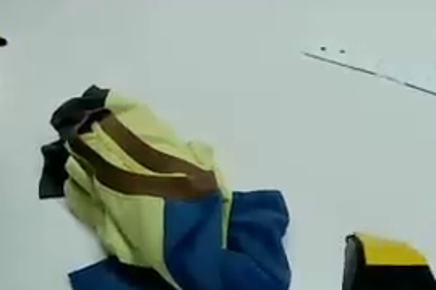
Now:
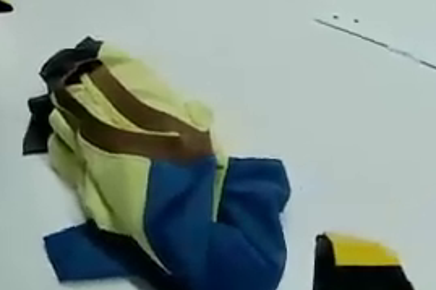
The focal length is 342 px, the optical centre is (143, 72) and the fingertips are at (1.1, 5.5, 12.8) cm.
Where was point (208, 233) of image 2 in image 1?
[221, 260]
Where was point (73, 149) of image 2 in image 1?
[90, 193]
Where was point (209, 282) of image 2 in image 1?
out of view
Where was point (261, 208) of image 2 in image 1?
[265, 234]
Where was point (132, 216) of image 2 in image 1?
[152, 250]
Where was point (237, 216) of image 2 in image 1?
[244, 243]
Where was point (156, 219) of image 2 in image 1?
[174, 251]
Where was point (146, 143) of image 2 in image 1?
[158, 184]
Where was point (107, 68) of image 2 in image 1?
[115, 116]
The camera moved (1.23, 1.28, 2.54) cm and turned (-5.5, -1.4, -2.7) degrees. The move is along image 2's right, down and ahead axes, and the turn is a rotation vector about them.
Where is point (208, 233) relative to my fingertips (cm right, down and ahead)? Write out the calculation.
Same point in image 1: (221, 260)
Lens distortion: too large to triangulate
Depth by eye ~ 17.3 cm
Right of the camera ~ 3.6 cm
Down from the camera ~ 8.9 cm
From the fingertips = (right, down, depth) - fingertips = (3.6, 8.9, 17.3) - (1.1, 5.5, 12.8) = (2.5, 3.4, 4.5) cm
Between the fingers? no
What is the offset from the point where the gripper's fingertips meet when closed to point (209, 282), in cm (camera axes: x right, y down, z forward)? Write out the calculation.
Same point in image 1: out of view, so can't triangulate
Depth by eye ~ 15.6 cm
Right of the camera ~ 3.5 cm
Down from the camera ~ 11.2 cm
From the fingertips = (right, down, depth) - fingertips = (3.5, 11.2, 15.6) - (1.1, 5.5, 12.8) = (2.4, 5.7, 2.8) cm
Between the fingers? no
